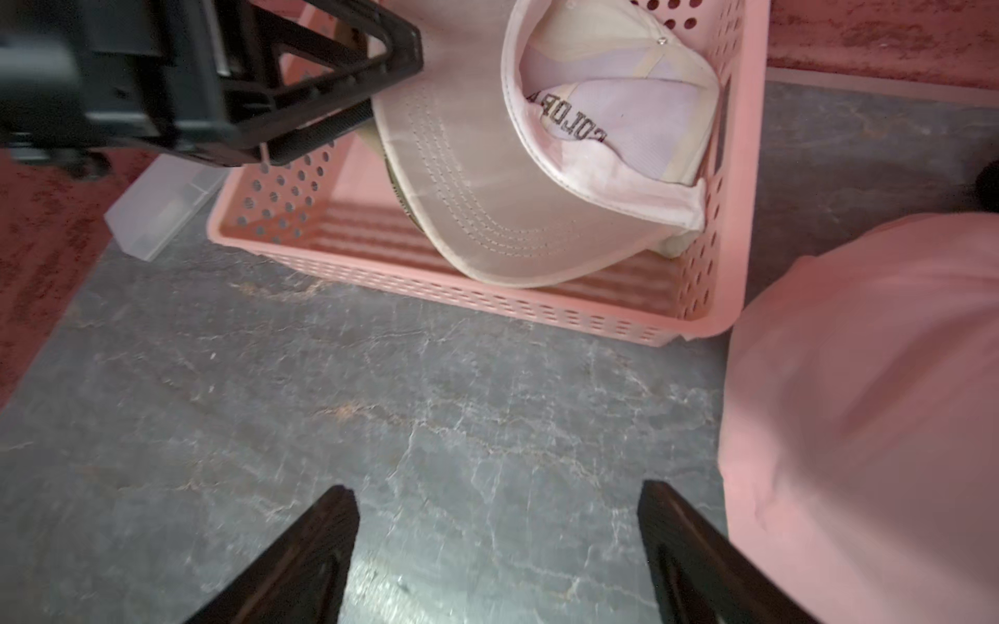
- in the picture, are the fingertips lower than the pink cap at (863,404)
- Yes.
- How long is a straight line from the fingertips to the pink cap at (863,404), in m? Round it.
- Looks like 0.15 m.
